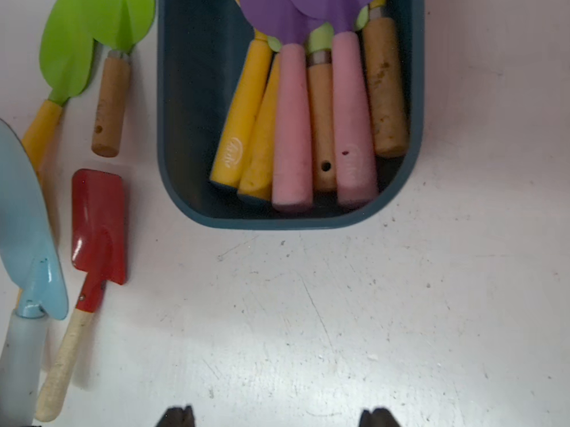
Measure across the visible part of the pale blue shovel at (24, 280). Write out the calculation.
True size ≈ 14.1 cm
Edge pixels: (22, 426), (26, 154)
Size in pixels = √((26 − 22)² + (426 − 154)²) = 272 px
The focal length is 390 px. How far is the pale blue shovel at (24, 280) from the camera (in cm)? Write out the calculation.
Depth = focal length × true size ÷ size in pixels = 390 × 14.1 ÷ 272 = 20.2 cm
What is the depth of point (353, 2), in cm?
24.4
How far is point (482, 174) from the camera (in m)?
0.239
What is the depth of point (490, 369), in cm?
23.4
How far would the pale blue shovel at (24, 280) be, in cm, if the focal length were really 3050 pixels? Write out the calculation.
Depth = focal length × true size ÷ size in pixels = 3050 × 14.1 ÷ 272 = 158.1 cm
